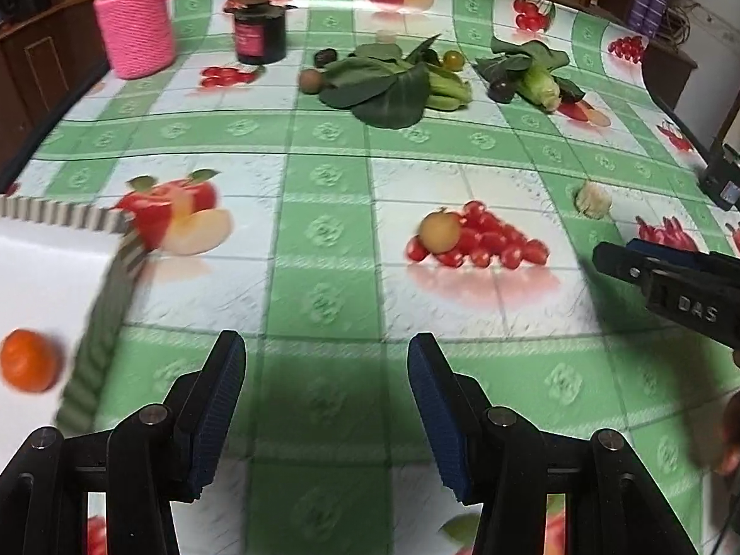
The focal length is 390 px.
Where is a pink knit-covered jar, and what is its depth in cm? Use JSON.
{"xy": [133, 2], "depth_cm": 29.5}
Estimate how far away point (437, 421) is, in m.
0.086
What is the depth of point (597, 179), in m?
0.275
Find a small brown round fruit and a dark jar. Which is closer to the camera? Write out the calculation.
Small brown round fruit: pixel (441, 230), depth ≈ 20.6 cm
Dark jar: pixel (261, 31), depth ≈ 34.5 cm
Depths: 20.6 < 34.5
Answer: small brown round fruit
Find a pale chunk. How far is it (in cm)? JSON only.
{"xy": [592, 200], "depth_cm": 23.4}
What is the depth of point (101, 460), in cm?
6.5
